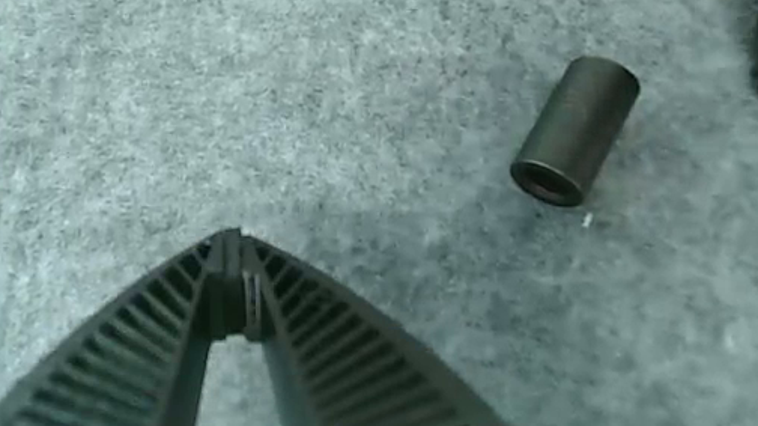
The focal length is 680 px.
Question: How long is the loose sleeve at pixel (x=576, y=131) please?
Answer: approx. 3.7 cm

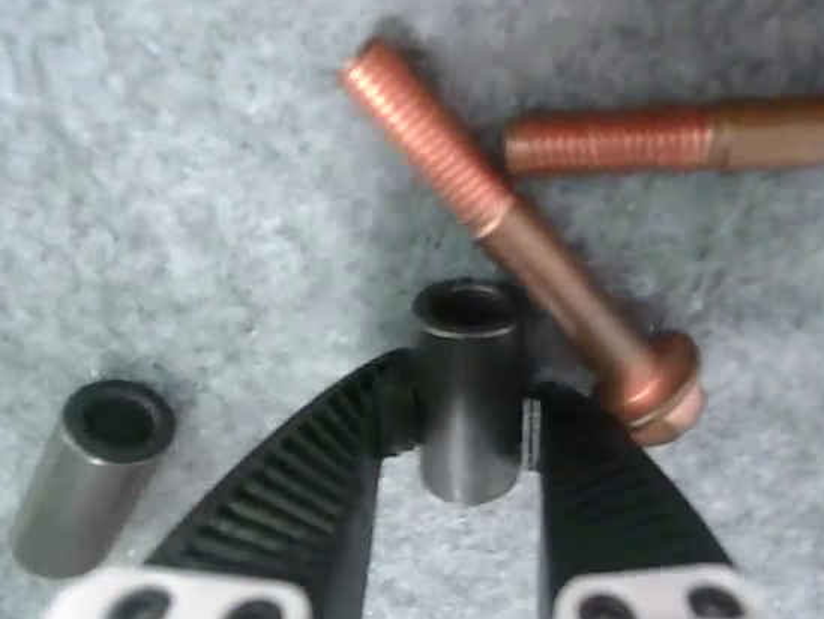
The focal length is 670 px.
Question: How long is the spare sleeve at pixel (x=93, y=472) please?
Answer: approx. 3.8 cm

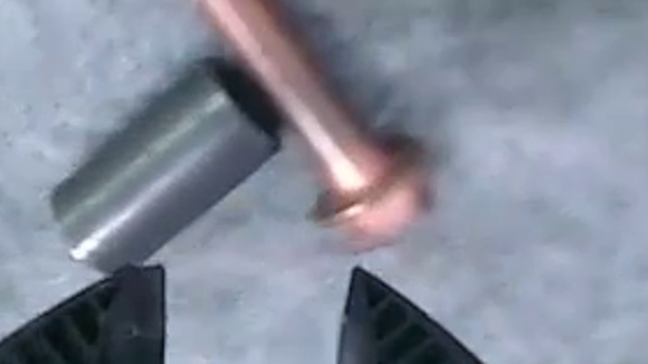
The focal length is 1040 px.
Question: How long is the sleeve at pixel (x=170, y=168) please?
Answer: approx. 3.7 cm

